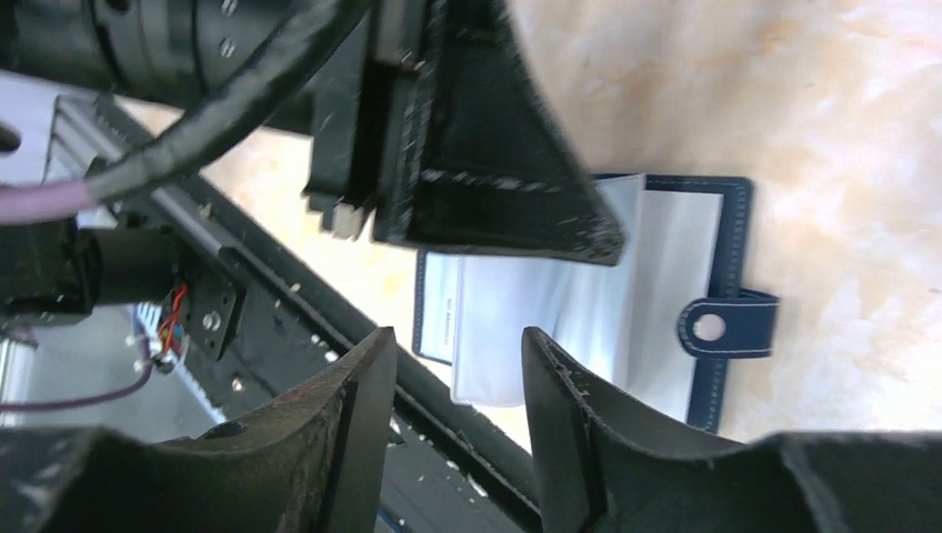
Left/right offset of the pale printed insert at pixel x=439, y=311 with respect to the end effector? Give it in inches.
0.5 inches to the left
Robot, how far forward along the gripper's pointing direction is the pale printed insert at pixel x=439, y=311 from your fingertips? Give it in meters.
0.073 meters
